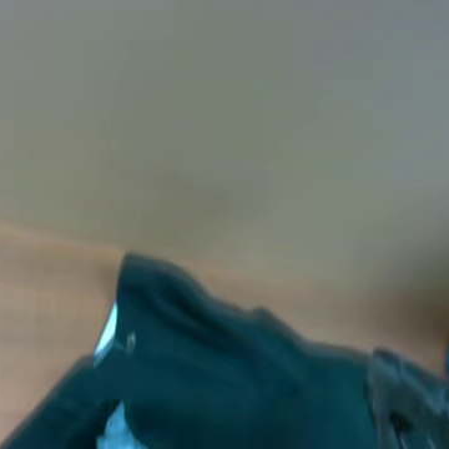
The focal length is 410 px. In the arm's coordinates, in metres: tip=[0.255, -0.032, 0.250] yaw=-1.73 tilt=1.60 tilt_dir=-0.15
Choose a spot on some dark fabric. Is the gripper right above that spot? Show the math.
Dark fabric: at (221, 384)
Where the gripper would land: below the image
Offset right in the image ≈ 0.143 m
Offset up in the image ≈ 0.275 m
Image right, in the arm's axes = (cos(yaw), sin(yaw)) = (cos(-1.73), sin(-1.73)) = (-0.159, -0.987)
Image up, in the arm's axes = (-sin(yaw), cos(yaw)) = (0.987, -0.159)
Move = offset right × image right + offset up × image up = 0.143 × (-0.159, -0.987) + 0.275 × (0.987, -0.159) = (0.249, -0.185) m
New position = tip + move = (0.255, -0.032) + (0.249, -0.185) = (0.504, -0.217) m
Distance to move = √(0.249² + (-0.185)²) = 0.310 m
Lined up (within 0.02 m)? 0.310 ≥ 0.02, so no
